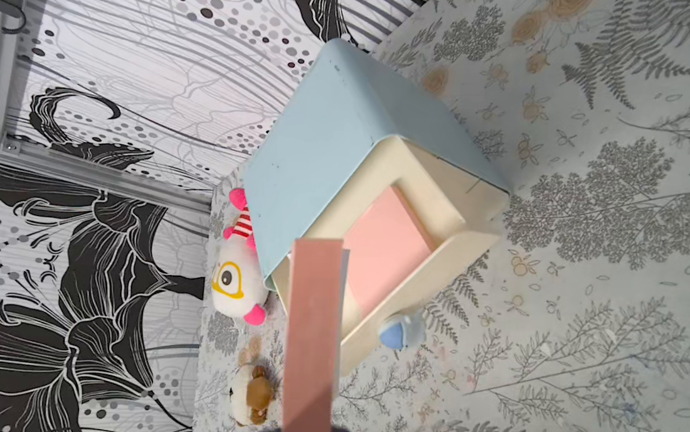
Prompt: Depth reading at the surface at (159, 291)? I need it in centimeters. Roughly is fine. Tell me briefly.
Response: About 86 cm.

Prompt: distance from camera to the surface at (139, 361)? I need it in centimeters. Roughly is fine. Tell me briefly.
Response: Somewhere near 80 cm.

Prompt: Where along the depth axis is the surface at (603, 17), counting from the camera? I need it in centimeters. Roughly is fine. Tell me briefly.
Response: Its depth is about 37 cm.

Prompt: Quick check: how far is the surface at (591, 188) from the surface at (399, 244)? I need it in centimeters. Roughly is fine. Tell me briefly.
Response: Approximately 16 cm.

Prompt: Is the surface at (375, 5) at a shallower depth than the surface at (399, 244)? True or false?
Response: false

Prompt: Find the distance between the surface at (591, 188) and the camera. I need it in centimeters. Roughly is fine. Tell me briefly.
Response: Around 35 cm.

